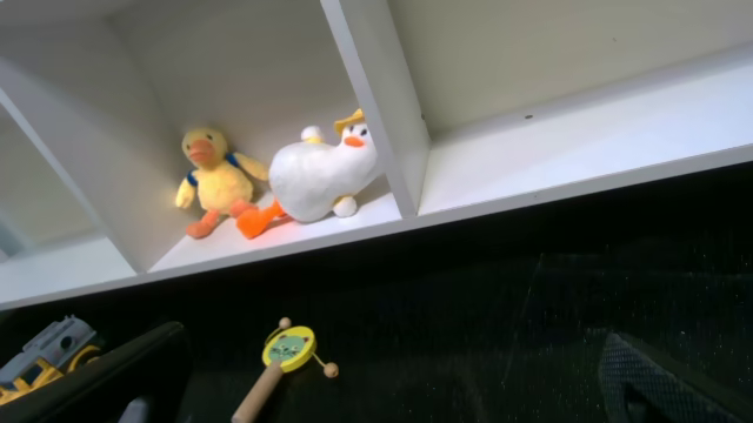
Pushing the yellow plush duck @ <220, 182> to the wooden handle moves it, in depth from the camera, closer
camera-frame move from the small rattle drum @ <291, 341> to the wooden handle @ <252, 404>: 0.018 m to the left, 0.031 m down and 0.059 m back
To be in the horizontal centre of the wrist-camera image, the yellow plush duck would need to be nudged to the right.
